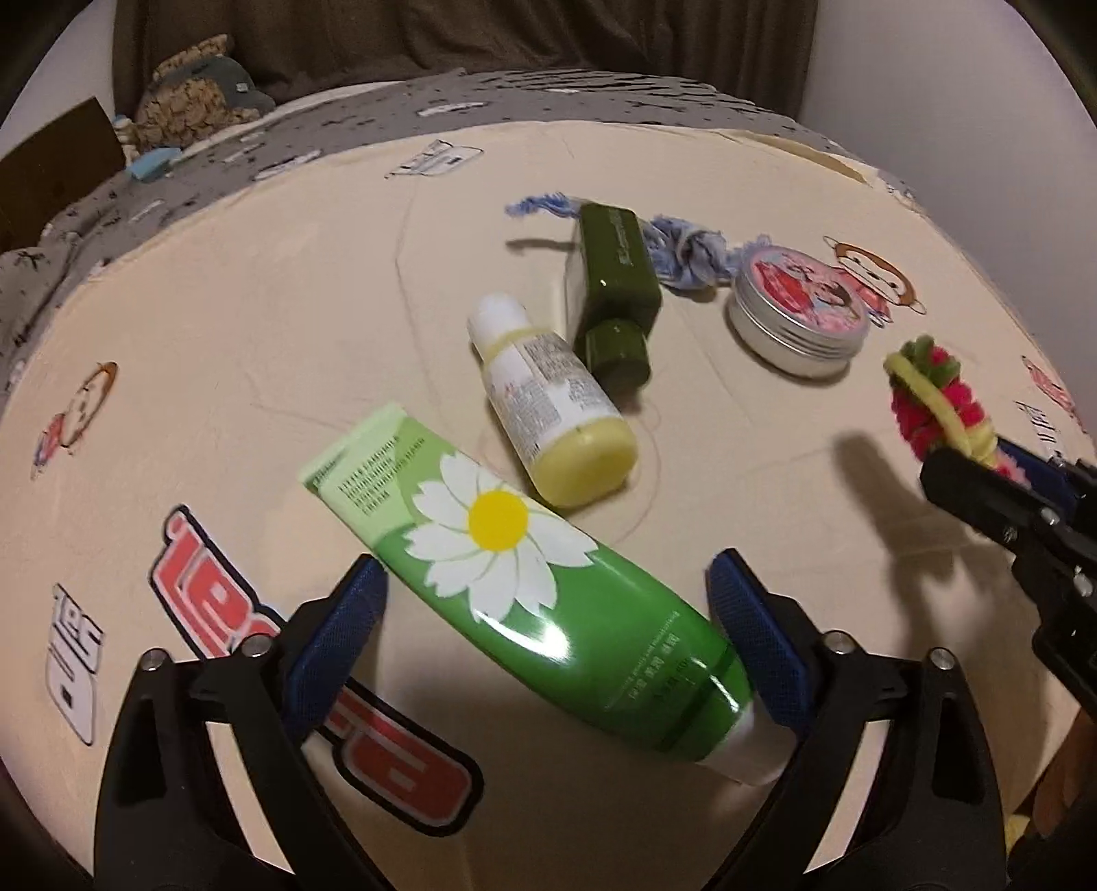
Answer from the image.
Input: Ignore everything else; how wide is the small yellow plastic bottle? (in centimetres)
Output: roughly 3 cm
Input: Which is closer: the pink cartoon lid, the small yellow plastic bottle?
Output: the small yellow plastic bottle
